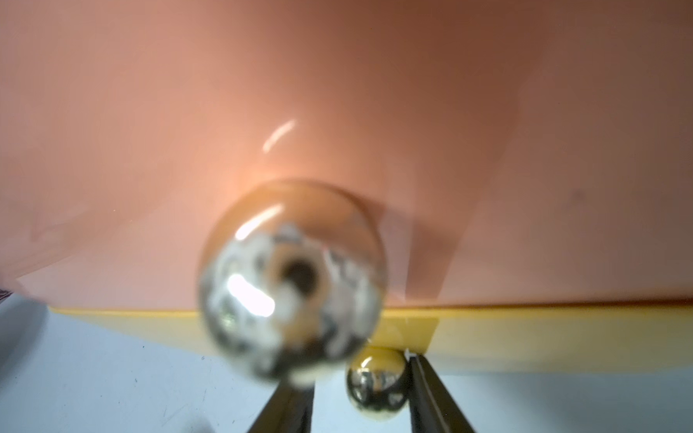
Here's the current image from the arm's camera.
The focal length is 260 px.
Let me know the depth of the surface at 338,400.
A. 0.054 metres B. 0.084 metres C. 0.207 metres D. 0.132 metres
C. 0.207 metres
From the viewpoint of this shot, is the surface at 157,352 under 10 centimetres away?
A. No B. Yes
A. No
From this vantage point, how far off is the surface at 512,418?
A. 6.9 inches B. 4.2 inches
A. 6.9 inches
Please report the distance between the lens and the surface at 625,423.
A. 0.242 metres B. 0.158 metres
B. 0.158 metres
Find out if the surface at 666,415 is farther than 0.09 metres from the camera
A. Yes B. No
A. Yes
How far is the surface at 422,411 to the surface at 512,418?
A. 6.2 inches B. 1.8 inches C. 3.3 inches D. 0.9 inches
A. 6.2 inches
